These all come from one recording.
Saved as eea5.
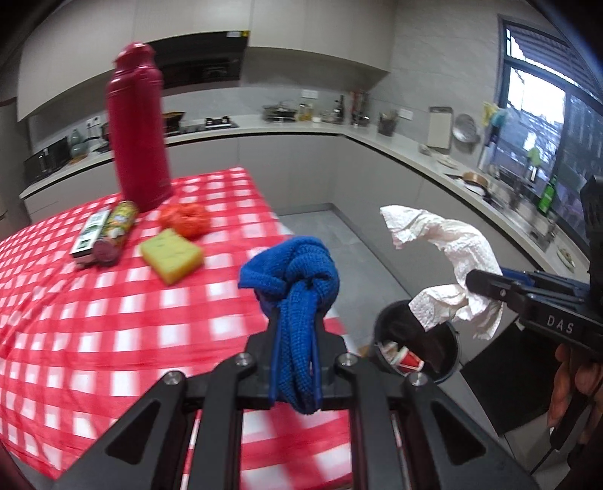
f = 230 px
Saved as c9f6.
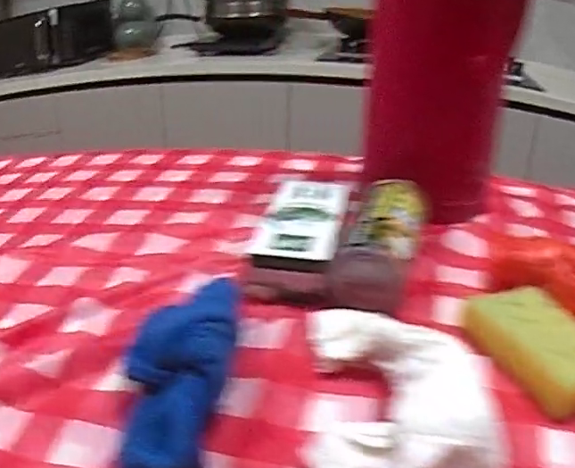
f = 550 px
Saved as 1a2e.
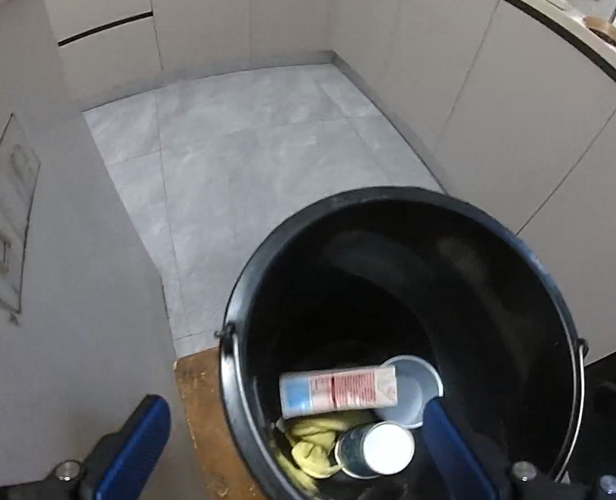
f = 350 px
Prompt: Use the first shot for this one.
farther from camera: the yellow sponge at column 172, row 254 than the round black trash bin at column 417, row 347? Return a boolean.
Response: False

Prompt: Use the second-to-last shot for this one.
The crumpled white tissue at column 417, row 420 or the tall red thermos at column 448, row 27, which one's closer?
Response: crumpled white tissue

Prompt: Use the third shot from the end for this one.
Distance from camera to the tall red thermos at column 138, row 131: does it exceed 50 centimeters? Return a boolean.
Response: False

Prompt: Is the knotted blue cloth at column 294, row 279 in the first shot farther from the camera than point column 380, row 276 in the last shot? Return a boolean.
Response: False

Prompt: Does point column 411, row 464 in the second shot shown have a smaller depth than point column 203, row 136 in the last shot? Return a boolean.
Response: True

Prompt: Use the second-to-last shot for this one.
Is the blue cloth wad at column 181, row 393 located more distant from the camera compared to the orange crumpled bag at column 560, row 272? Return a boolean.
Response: False

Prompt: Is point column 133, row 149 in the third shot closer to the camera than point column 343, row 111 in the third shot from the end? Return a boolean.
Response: True

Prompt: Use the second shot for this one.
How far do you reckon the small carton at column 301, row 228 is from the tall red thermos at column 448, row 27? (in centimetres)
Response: 20.8

